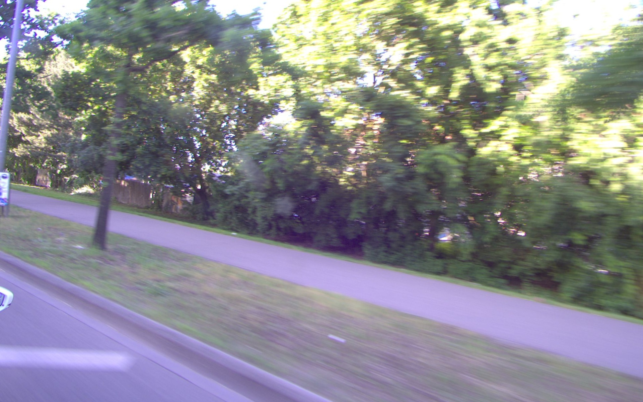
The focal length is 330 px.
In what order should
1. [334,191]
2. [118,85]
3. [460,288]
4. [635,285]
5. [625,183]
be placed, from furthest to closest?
[334,191] > [635,285] > [625,183] > [460,288] > [118,85]

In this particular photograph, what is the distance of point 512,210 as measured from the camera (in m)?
10.1

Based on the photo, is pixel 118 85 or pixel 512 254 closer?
pixel 118 85

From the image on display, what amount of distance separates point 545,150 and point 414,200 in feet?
11.0

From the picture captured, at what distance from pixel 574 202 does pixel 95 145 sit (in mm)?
19476

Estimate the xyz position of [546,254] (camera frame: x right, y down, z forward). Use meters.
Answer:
(5.88, 1.13, 8.68)

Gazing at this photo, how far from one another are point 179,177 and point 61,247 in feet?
30.2

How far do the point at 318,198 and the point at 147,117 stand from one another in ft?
27.1

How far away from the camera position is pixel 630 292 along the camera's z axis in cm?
752

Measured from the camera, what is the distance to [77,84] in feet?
48.1

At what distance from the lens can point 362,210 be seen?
429 inches

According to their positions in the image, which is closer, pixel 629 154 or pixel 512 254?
pixel 629 154

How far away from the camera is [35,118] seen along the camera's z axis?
25.0 m

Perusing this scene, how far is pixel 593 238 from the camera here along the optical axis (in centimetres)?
952

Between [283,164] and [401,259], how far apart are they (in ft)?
18.0

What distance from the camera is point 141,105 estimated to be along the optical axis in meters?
14.1

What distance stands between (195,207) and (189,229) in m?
10.4

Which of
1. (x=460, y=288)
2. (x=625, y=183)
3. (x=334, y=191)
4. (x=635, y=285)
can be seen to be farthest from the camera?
(x=334, y=191)

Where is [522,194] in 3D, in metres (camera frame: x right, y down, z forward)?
(5.33, -0.40, 8.83)

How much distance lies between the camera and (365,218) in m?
12.5

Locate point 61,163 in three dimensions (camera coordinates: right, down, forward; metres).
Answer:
(-23.09, -3.91, 29.18)

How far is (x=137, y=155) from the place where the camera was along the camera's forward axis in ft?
45.1

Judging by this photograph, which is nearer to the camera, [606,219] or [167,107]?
[606,219]
